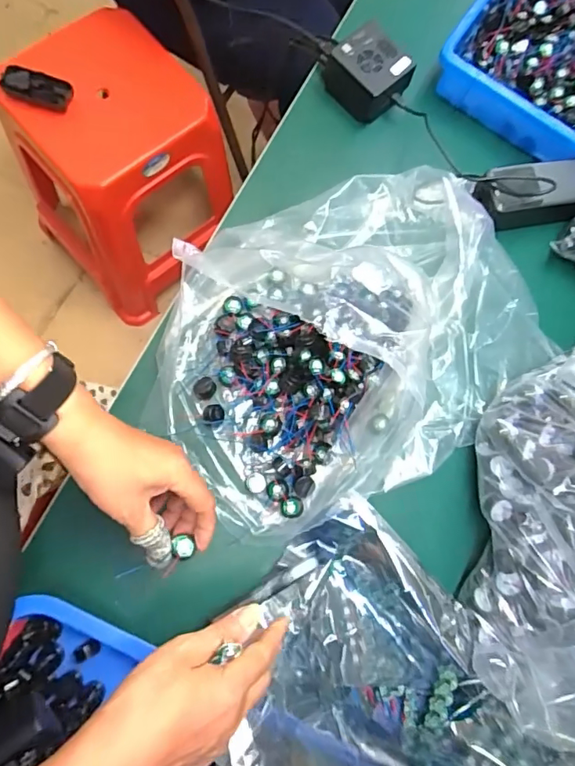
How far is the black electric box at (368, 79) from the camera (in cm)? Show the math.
Endpoints: (393, 42), (336, 101)
Actual span ≈ 9.3 cm
Apparent span = √((393 - 336)² + (101 - 42)²) = 82 px
Focal length ≈ 500 px
Distance from the camera = focal length · actual span / apparent span = 500 · 9.3 / 82 = 56.7 cm
